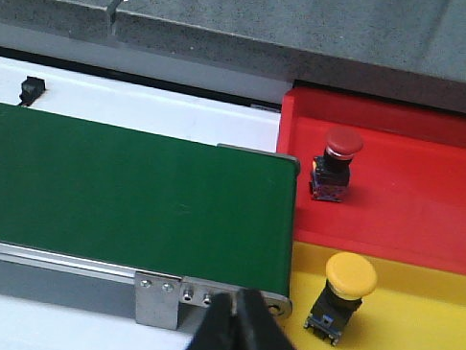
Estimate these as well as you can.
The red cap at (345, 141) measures 35 mm across.
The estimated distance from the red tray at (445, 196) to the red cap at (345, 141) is 160 mm.
